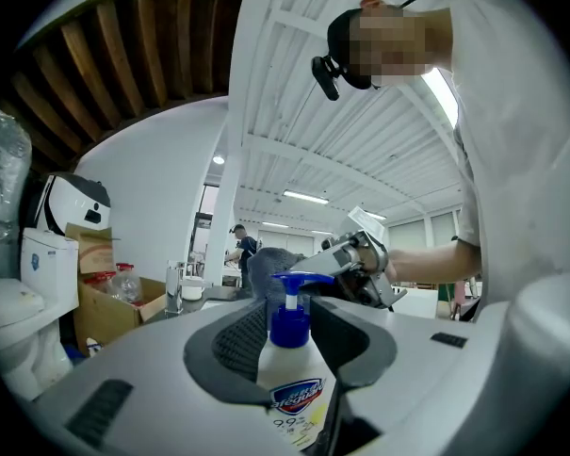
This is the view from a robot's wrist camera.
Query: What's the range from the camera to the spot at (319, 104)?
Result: 1.37 metres
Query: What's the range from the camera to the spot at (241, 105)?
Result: 1.24 metres
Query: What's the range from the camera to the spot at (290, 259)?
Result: 0.17 metres
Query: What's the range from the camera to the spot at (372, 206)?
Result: 3.84 metres
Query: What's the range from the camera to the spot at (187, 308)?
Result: 0.41 metres
